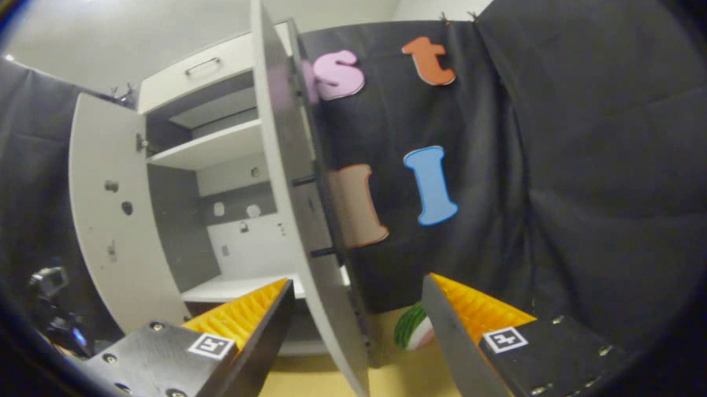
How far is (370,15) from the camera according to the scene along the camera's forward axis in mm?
1854

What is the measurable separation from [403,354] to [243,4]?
2617 mm

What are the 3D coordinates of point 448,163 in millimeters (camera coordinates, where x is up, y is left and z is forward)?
(142, -350, 879)

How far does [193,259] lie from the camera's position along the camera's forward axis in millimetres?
674

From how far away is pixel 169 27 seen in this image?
118.5cm

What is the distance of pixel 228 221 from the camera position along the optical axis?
0.809 meters

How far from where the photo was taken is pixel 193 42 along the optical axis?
1520mm

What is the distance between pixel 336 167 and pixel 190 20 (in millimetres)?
2008

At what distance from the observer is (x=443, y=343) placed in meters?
0.105

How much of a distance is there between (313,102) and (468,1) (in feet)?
4.012

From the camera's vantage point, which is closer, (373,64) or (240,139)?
(240,139)

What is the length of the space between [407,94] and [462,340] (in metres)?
0.951

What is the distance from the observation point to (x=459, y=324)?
0.294 ft

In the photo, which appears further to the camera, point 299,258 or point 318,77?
point 318,77

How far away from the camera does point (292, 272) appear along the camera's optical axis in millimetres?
815

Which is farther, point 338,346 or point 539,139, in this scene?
point 539,139

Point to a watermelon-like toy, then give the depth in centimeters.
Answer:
[412, 328], 65.2 centimeters

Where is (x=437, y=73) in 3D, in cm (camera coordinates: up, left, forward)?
(56.5, -34.5, 86.5)
